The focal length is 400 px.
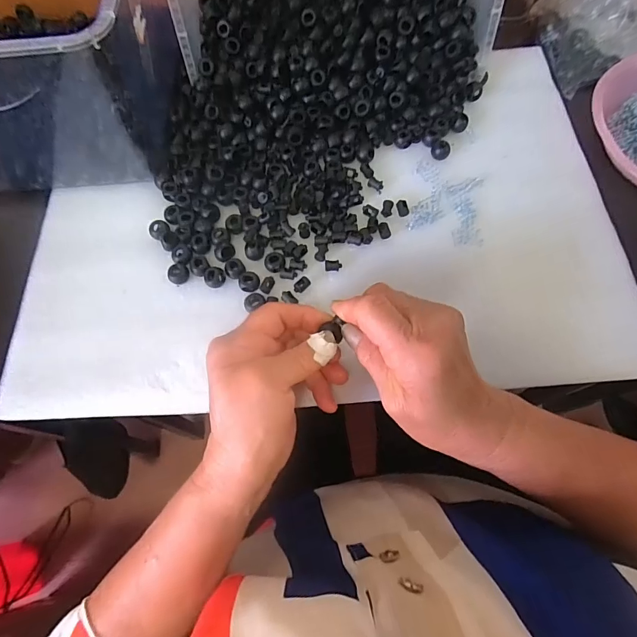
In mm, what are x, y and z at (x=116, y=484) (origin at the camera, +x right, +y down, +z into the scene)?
(-417, 345, 833)

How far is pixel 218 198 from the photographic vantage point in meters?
0.37

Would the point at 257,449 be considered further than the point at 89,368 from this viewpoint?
No

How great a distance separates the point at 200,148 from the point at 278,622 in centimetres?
37.9

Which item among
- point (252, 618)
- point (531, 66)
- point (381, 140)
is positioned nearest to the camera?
point (252, 618)

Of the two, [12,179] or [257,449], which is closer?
[257,449]

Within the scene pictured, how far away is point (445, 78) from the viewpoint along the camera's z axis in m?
0.40

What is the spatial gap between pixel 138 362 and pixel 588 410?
43.18 inches

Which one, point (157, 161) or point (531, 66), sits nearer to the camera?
point (157, 161)

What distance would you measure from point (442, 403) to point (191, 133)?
1.114 feet

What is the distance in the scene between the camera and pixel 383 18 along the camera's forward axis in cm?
38.6

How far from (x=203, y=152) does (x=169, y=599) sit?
35.8 centimetres

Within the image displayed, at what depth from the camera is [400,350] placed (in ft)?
0.75

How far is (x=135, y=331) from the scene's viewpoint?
0.33 metres

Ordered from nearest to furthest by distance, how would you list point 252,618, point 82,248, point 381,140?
1. point 252,618
2. point 82,248
3. point 381,140

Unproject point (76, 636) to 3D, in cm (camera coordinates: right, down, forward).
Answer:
(-14.7, 19.3, 24.4)

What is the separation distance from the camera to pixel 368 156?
38.3cm

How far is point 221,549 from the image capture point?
0.852ft

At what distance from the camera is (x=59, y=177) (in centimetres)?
38.6

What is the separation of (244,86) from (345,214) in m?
0.16

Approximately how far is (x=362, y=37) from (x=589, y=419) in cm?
104.0

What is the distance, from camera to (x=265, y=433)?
23.7cm

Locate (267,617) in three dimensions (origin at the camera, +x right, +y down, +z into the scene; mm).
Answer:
(-27, 154, 208)
